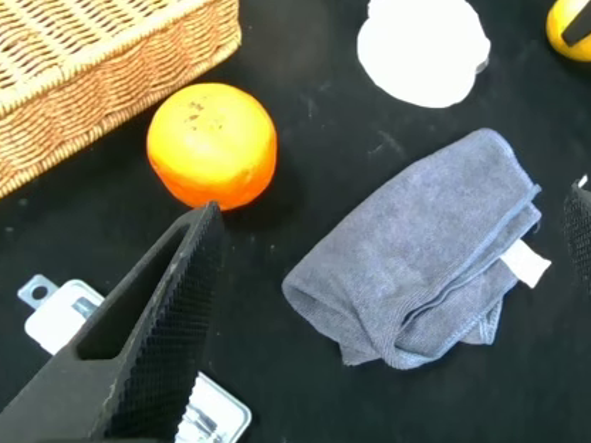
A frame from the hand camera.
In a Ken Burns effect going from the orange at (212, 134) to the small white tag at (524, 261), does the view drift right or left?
right
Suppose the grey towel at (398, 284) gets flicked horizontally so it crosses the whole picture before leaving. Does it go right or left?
left
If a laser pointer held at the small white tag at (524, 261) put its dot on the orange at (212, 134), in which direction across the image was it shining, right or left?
left
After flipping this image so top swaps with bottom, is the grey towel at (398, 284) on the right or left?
right
